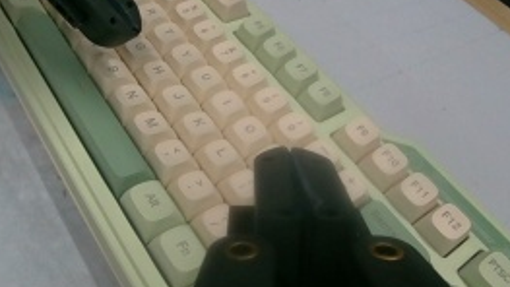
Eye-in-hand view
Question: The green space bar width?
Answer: 1.7 centimetres.

